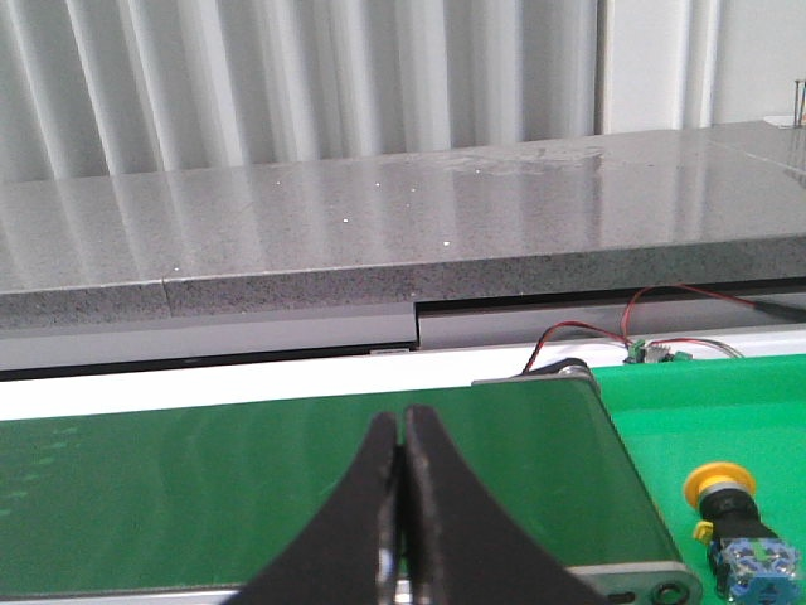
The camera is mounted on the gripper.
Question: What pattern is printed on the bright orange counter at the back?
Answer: The counter is grey, with a speckled surface.

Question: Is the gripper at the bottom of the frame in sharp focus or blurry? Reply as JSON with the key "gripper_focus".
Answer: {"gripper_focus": "blurry"}

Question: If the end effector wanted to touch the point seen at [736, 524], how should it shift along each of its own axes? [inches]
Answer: Right by 6.8 in, down by 6.3 in, forward by 6.5 in

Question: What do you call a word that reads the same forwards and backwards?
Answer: A palindrome

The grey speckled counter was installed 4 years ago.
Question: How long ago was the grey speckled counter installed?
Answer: 4 years ago

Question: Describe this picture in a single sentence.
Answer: A dark gripper points toward a green, conveyor-like surface, with red wires and a small yellow, black and blue device to the right and a speckled grey counter behind.

